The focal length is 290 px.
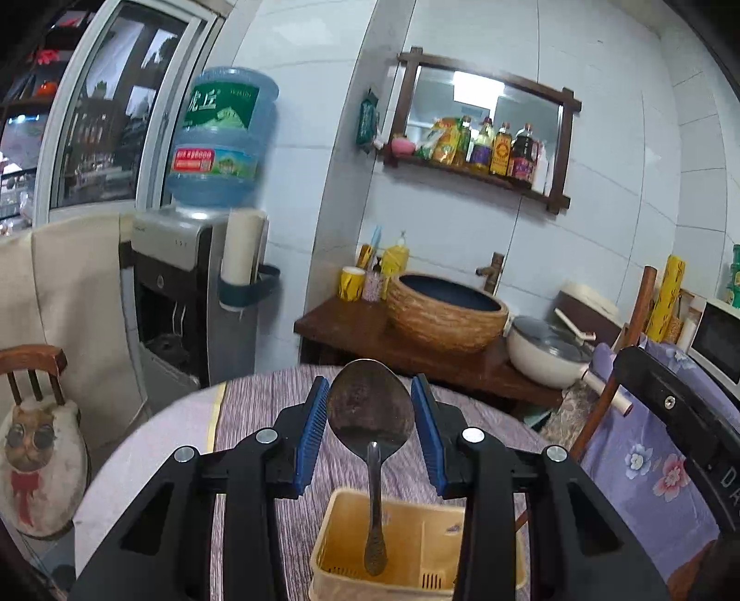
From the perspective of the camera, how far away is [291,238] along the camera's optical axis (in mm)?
765

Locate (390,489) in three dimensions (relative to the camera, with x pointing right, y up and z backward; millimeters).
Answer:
(26, -239, -323)

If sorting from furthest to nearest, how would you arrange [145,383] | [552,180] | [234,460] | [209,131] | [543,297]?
[543,297]
[552,180]
[145,383]
[209,131]
[234,460]

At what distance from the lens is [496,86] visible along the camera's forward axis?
788 millimetres

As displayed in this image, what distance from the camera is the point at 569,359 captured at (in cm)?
59.5

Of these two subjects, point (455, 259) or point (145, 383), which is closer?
point (145, 383)

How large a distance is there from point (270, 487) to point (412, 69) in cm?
129.1

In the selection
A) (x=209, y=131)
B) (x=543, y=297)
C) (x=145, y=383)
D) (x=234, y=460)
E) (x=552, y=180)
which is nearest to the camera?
(x=234, y=460)

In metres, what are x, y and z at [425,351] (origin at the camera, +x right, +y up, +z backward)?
(0.148, -0.110, -0.751)

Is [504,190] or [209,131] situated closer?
[209,131]

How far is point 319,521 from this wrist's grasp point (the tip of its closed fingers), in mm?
253

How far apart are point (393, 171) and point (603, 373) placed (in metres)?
1.01

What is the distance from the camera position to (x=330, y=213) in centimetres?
79.6

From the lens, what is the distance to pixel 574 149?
0.78 meters

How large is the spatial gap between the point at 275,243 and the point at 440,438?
0.80 metres

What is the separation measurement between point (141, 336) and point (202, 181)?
0.52 meters

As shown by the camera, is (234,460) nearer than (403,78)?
Yes

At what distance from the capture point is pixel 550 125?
783 mm

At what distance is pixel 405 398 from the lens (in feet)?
0.35

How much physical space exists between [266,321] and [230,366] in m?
0.19

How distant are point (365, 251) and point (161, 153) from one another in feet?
2.71

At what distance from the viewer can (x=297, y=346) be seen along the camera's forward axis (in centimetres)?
86.4

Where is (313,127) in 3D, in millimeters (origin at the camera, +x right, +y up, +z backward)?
(-157, 504, -653)

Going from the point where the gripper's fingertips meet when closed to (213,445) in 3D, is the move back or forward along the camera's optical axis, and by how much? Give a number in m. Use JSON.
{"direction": "forward", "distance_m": 0.185}

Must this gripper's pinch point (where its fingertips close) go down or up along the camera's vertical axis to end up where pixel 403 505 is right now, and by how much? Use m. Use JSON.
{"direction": "down", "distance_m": 0.103}

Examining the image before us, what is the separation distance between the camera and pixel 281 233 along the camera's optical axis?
76.8 centimetres

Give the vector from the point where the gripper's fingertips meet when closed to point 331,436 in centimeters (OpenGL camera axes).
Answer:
(-5.9, -15.6, -26.8)
